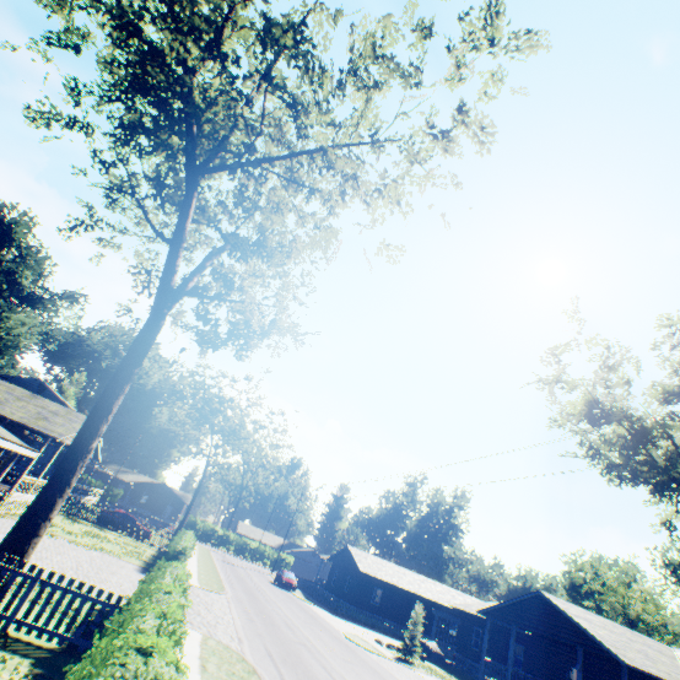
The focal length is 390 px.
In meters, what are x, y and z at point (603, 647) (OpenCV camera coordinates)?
(13.07, 15.28, 18.97)

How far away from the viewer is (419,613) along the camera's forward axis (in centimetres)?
2828

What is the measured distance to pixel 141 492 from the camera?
76.7m

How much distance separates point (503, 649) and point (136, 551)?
29.0m

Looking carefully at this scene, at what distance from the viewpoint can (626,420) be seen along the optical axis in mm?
20051

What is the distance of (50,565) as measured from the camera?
49.2ft

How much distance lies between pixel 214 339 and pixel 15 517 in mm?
17531

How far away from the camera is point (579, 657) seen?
2025 centimetres

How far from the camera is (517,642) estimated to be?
29.6 meters

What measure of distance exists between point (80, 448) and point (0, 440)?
37.7 ft

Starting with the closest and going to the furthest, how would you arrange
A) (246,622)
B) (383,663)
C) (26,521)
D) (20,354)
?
1. (26,521)
2. (246,622)
3. (383,663)
4. (20,354)

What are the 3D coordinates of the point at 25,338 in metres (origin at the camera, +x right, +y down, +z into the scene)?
(-39.29, -0.16, 49.15)

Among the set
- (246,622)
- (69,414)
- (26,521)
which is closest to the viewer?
(26,521)

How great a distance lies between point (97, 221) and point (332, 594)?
46695mm

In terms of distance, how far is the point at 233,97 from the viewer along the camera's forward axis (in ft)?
37.1

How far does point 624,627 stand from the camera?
79.2ft

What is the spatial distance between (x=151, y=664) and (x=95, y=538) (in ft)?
86.5

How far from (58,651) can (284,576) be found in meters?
40.5

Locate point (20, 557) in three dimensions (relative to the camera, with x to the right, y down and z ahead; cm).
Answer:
(-761, 519, 920)

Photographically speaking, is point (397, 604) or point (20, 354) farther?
point (20, 354)

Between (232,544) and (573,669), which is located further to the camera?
(232,544)

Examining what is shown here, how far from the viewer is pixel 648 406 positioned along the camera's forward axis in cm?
1970

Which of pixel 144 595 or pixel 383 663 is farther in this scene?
pixel 383 663
